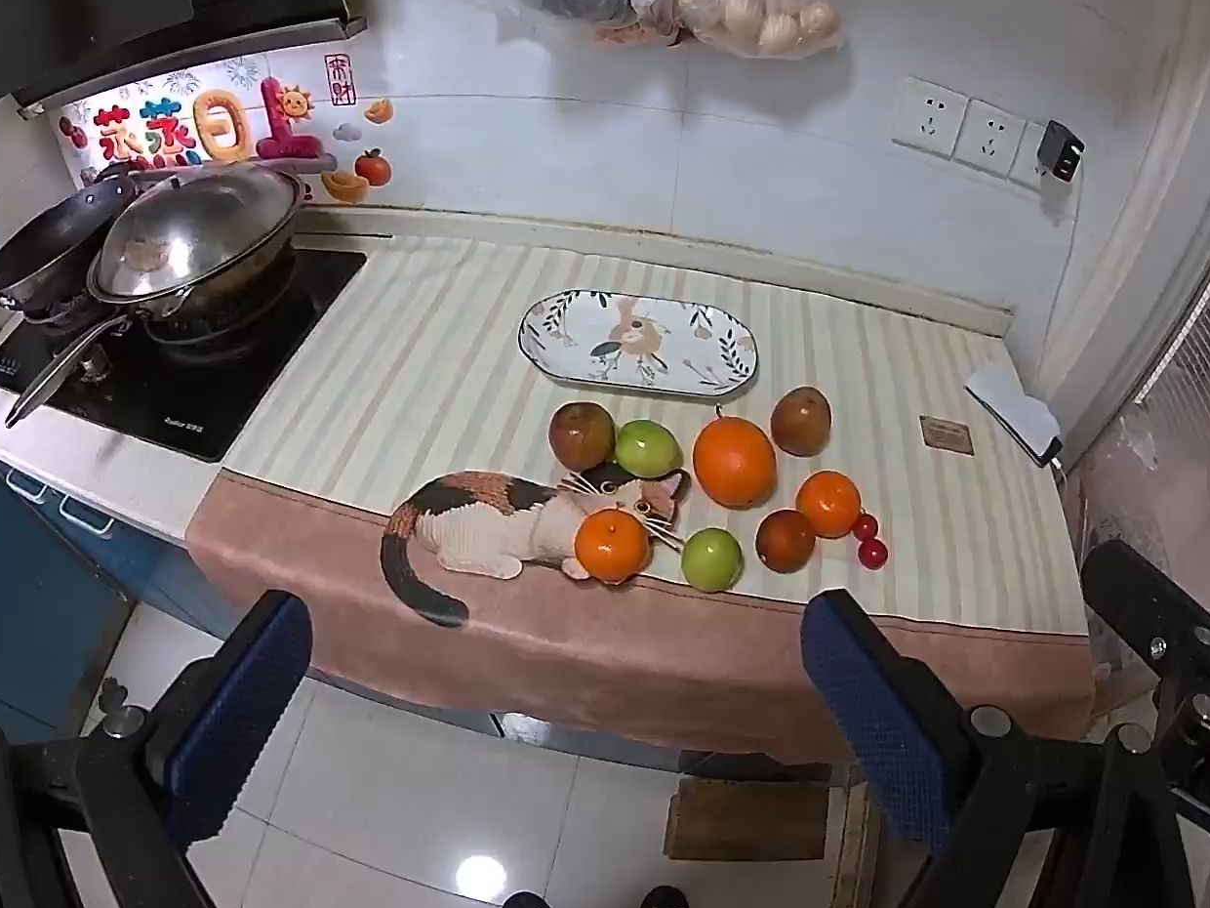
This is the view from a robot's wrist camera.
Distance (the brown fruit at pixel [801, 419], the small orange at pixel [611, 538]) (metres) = 0.238
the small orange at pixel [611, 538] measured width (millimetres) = 63
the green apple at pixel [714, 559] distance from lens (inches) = 18.7
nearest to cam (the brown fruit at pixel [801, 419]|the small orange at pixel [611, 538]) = small orange
